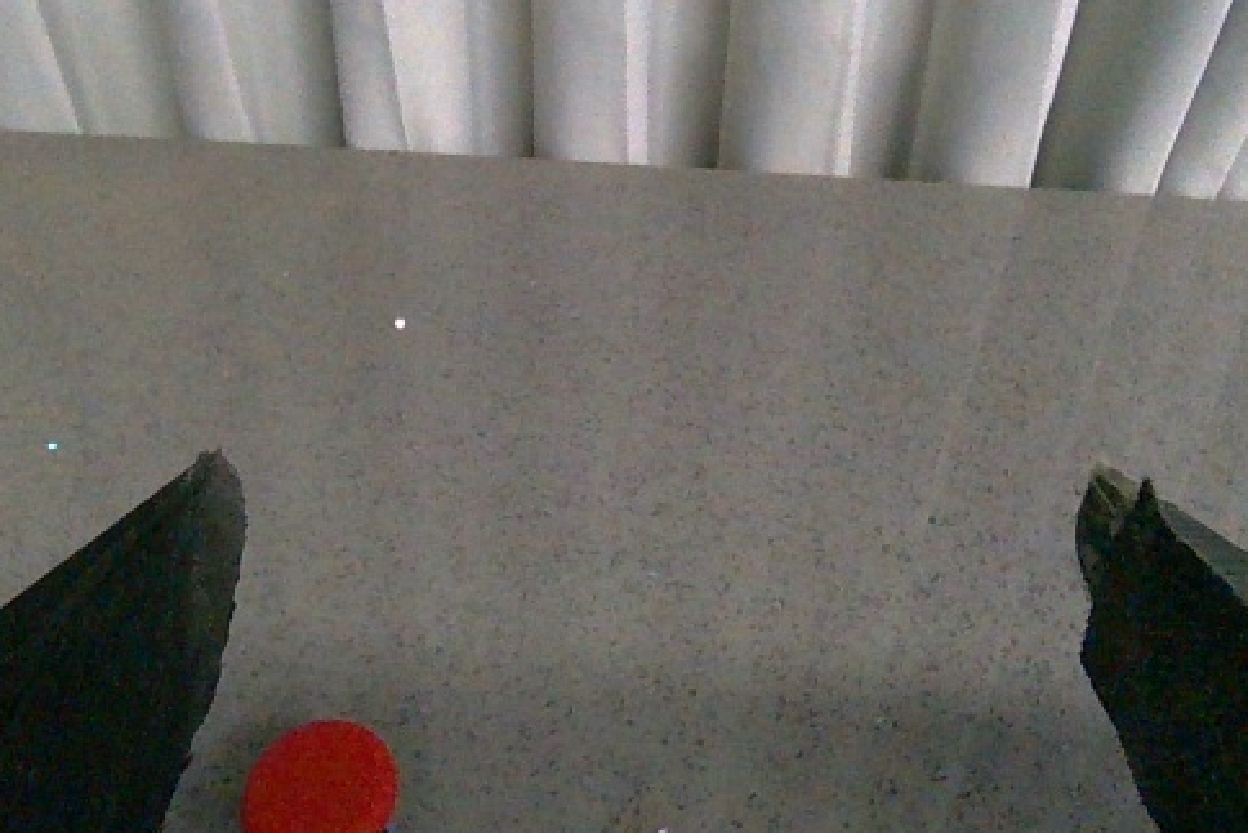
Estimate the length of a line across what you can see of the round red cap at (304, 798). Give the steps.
True size ≈ 3.7 cm
Opposite edges: (243, 798), (395, 798)
Apparent size = 395 - 243 = 152 px
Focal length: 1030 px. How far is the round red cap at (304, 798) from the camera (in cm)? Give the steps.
Depth = focal length × true size / apparent size = 1030 × 3.7 / 152 = 25.1 cm
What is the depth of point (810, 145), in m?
0.682
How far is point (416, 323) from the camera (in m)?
0.550
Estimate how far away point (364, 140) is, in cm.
73.5
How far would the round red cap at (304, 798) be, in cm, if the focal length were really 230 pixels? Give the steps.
Depth = focal length × true size / apparent size = 230 × 3.7 / 152 = 5.6 cm
